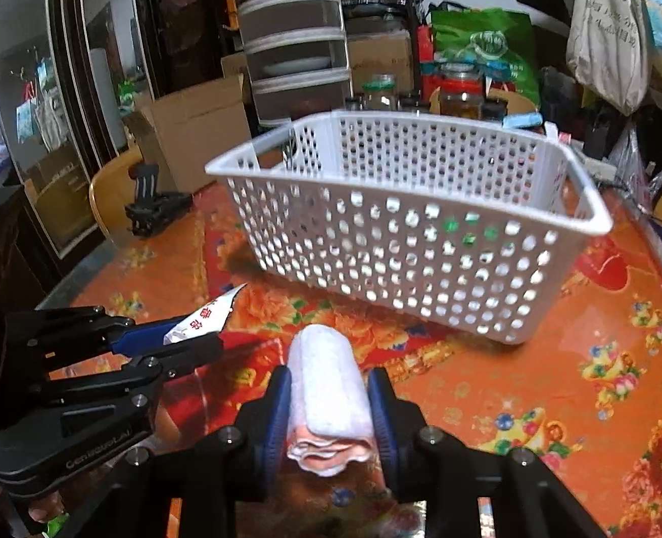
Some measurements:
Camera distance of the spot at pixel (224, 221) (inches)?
I'd estimate 17.1 inches.
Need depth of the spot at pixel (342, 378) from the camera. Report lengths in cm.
Estimated at 11.8 centimeters.
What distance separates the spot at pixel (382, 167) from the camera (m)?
I'd say 0.375 meters.
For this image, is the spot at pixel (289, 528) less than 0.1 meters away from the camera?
No
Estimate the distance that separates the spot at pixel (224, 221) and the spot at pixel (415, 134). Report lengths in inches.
Best guess: 11.3 inches.
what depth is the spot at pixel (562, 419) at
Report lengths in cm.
It's roughly 15.6 centimeters from the lens.
